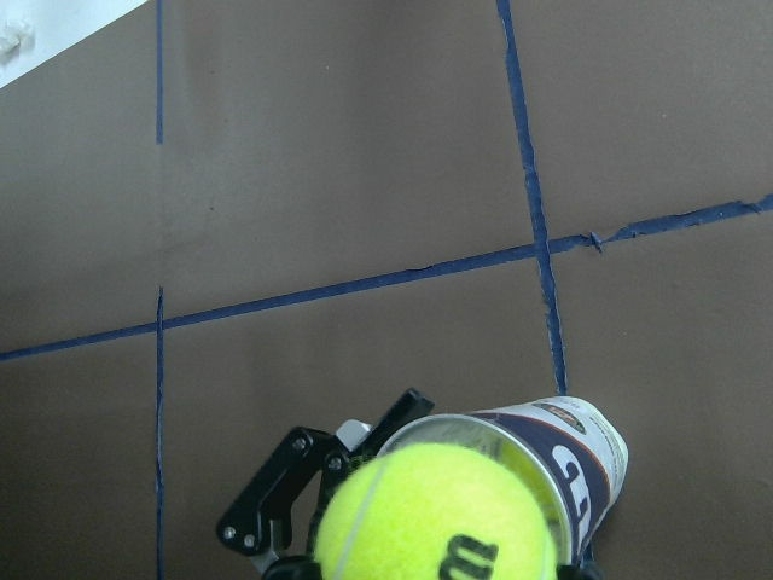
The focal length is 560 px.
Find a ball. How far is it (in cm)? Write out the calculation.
Location: (433, 510)
Endpoints: (325, 511), (540, 511)
Span in pixels = 540 - 325 = 215 px
True span ≈ 5.4 cm
Depth = focal length · true span / span in pixels = 560 · 5.4 / 215 = 14.1 cm
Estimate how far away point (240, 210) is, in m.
0.555
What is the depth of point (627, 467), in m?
0.359
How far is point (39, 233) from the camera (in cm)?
71.9
